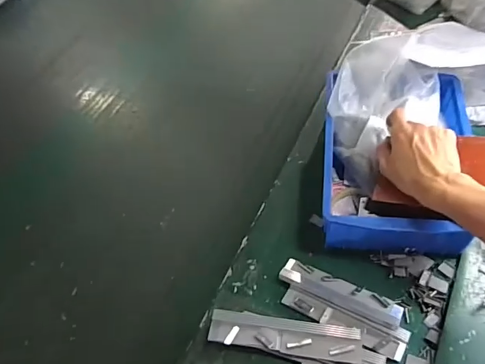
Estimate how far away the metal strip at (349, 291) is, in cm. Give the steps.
Edge pixels: (282, 268), (402, 319)
True size ≈ 17.0 cm
Apparent size = √((402 − 282)² + (319 − 268)²) = 130 px
Focal length ≈ 420 px
Distance = focal length × true size / apparent size = 420 × 17.0 / 130 = 54.9 cm
